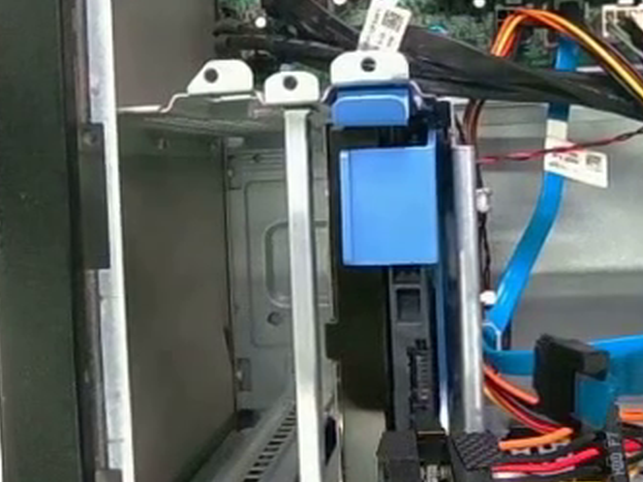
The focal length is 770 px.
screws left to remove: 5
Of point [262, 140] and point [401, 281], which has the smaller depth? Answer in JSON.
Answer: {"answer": "point [401, 281]"}
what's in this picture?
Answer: it's the inside of a computer case, with a metal bay, a bright blue plastic piece, and lots of cables around a green circuit board.
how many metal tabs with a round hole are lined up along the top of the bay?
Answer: there are three metal tabs with holes.
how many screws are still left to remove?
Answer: there are 5 screws left to remove.
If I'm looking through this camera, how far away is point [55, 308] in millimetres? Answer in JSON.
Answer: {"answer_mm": 170}
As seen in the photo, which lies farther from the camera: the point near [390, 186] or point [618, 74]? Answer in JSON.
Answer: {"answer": "point [618, 74]"}
